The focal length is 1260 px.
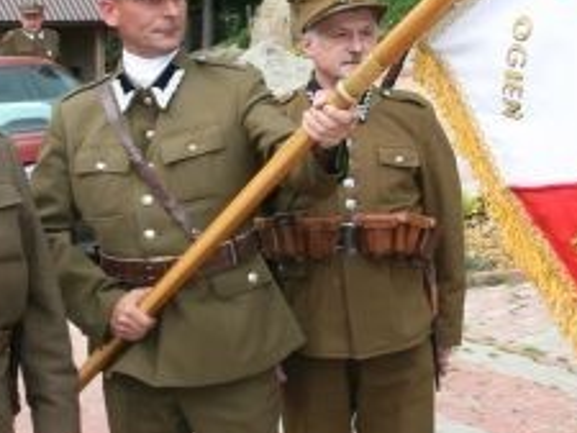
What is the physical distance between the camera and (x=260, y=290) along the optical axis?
3140 millimetres

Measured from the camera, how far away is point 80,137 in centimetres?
322

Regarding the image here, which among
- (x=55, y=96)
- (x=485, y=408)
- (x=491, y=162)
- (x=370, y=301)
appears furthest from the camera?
(x=55, y=96)

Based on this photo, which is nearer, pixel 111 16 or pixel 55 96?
pixel 111 16

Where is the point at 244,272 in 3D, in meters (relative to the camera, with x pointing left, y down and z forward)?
(0.11, 0.14, 3.12)

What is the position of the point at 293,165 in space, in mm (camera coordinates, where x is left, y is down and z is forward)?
(-12, -116, 2847)

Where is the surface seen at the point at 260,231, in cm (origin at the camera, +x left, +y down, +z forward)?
(7, 4, 335)

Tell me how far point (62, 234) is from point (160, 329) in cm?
38

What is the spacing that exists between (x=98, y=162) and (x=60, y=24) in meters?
20.6

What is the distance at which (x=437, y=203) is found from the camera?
3.54 m

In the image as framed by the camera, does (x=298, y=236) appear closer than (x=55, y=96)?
Yes

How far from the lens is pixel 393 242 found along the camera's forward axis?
3.38 m

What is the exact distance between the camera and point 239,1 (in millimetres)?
34354

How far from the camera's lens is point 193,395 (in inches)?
123

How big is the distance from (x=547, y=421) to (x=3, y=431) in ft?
10.6

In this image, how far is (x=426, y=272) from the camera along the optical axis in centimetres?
352

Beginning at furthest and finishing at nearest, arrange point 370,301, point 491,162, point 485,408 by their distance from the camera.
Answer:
point 485,408, point 370,301, point 491,162

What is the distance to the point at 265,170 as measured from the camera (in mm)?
2853

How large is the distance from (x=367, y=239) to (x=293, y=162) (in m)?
0.60

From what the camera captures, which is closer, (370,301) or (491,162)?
(491,162)

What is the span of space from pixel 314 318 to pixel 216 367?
1.29ft

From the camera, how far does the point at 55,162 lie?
128 inches

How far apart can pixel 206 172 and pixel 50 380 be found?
0.61m
